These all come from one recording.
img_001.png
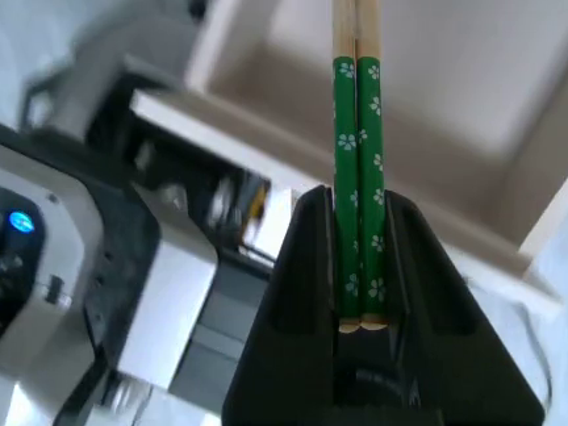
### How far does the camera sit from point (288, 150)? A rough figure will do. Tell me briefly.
Its depth is about 38 cm.

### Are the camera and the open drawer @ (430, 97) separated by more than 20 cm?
Yes

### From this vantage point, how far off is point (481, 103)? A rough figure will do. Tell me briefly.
Somewhere near 47 cm.

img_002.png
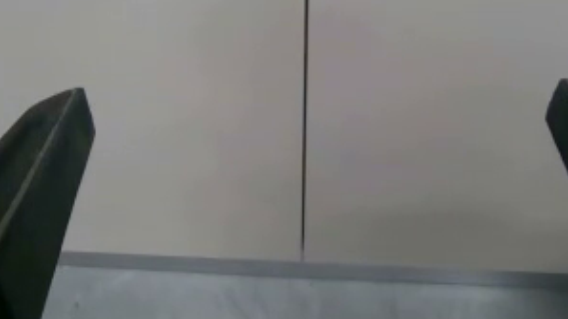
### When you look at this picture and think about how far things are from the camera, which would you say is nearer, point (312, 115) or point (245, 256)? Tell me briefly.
Point (312, 115) is the nearer one.

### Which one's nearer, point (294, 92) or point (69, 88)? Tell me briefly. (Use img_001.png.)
Point (294, 92) is closest.

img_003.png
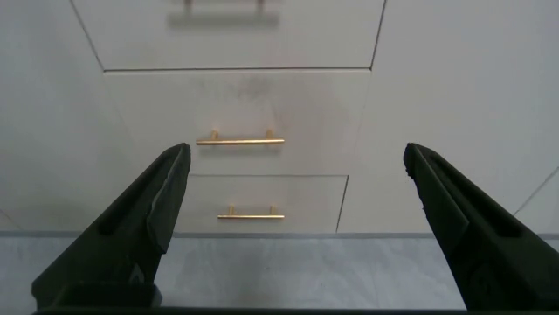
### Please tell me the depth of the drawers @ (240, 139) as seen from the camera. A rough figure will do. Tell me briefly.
The depth is 52 cm.

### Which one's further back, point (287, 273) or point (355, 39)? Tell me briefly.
Probably point (287, 273).

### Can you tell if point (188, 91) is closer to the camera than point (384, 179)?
Yes

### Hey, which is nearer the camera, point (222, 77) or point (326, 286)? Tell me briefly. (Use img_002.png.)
Point (222, 77) sits closer.

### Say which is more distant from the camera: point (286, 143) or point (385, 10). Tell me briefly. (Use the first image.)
Point (385, 10) is the farther one.

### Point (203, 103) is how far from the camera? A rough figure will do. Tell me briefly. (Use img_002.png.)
That's 54 cm.

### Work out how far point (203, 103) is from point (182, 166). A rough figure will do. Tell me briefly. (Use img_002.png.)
Somewhere around 8 cm.

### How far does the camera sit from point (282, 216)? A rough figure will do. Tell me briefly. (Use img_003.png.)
69 cm, roughly.

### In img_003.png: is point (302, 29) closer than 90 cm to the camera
Yes

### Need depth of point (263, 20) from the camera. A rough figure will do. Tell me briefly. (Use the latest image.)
Close to 38 cm.

